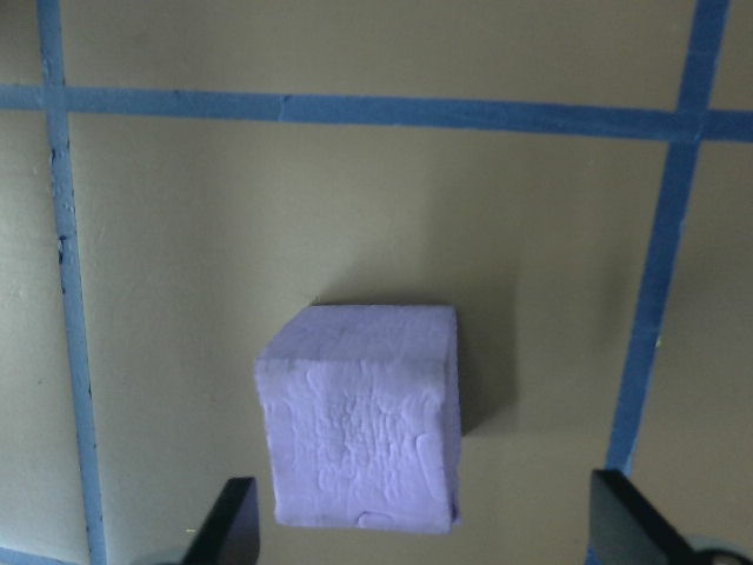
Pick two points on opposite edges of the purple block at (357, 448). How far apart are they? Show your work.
Real span: about 8.7 cm
Edge pixels: (357, 305), (357, 526)
Apparent span = 526 - 305 = 221 px
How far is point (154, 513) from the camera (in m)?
0.301
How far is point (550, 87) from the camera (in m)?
0.211
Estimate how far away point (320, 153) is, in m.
0.234
